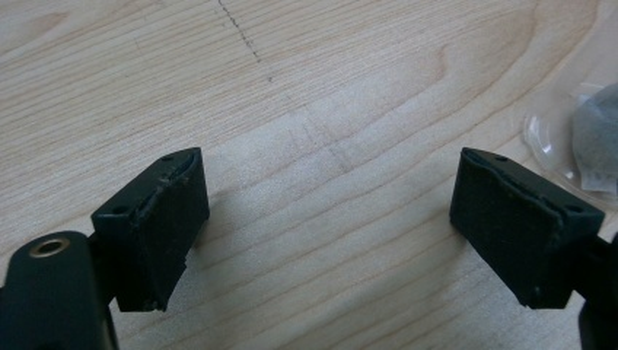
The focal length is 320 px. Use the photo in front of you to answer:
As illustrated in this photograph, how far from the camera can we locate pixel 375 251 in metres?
0.10

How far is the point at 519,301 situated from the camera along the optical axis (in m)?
0.07

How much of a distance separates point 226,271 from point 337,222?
1.45 inches

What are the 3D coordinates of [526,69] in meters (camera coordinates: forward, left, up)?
(0.128, -0.089, 0.043)

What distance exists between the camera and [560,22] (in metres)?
0.14

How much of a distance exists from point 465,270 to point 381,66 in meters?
0.08

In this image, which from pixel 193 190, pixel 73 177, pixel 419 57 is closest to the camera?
pixel 193 190

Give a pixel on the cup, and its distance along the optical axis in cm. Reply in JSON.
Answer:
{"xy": [576, 139], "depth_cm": 11.1}

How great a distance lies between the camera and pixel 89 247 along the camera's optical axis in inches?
2.42

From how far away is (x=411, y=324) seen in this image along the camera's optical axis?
0.290 feet

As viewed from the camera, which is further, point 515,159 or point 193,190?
point 515,159

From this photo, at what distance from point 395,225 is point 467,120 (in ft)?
0.17

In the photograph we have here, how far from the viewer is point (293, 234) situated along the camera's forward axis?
98mm

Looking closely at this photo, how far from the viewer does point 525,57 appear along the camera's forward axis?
0.427ft

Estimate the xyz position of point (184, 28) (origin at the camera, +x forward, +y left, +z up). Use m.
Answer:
(0.133, 0.052, 0.062)

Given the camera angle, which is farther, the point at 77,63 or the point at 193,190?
the point at 77,63

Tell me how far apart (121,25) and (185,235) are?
107mm

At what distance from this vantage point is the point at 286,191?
104mm
